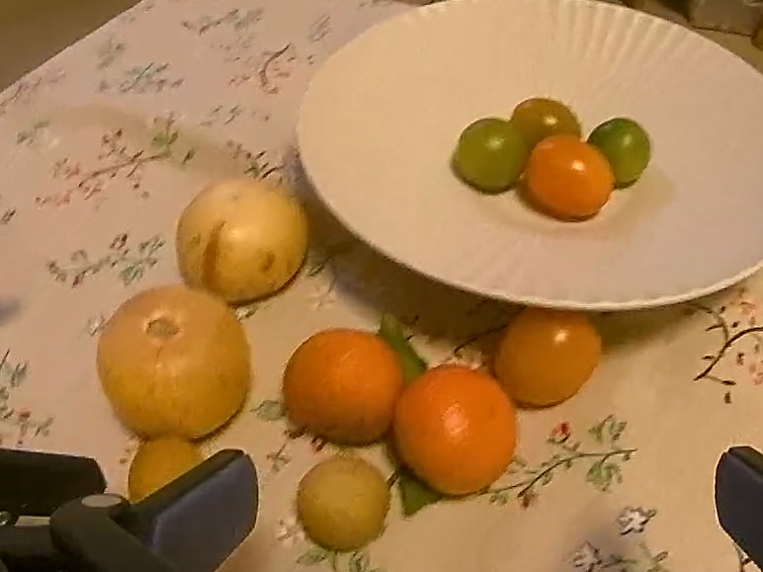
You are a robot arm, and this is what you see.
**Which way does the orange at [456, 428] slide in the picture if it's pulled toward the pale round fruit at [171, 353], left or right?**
left

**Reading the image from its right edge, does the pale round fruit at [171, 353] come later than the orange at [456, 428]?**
yes

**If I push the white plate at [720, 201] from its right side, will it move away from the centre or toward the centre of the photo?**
toward the centre

